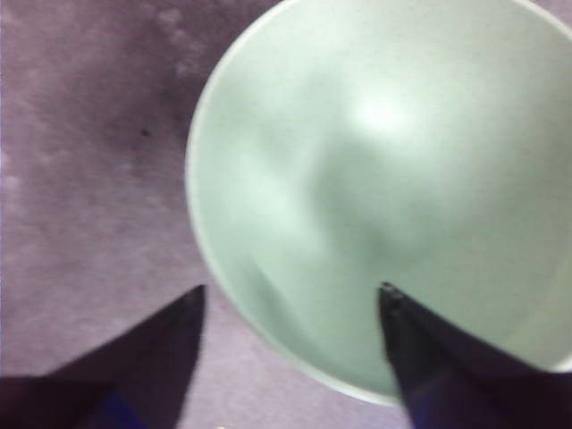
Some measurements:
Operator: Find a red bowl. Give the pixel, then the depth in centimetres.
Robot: This image doesn't seem to have a red bowl in it.
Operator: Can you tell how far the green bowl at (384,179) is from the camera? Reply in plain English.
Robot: 21.9 centimetres, roughly.
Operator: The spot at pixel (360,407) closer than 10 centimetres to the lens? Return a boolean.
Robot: false
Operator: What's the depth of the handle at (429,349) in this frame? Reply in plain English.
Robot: I'd need a view that shows the handle, and this one doesn't.
